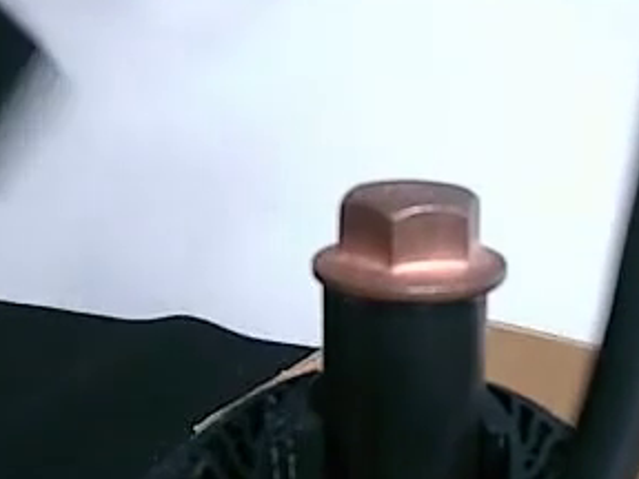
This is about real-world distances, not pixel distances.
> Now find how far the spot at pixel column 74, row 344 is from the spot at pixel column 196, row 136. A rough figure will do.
approximately 0.14 metres
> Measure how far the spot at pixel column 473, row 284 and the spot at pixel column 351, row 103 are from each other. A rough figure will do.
approximately 0.41 metres
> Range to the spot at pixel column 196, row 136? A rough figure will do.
approximately 0.55 metres
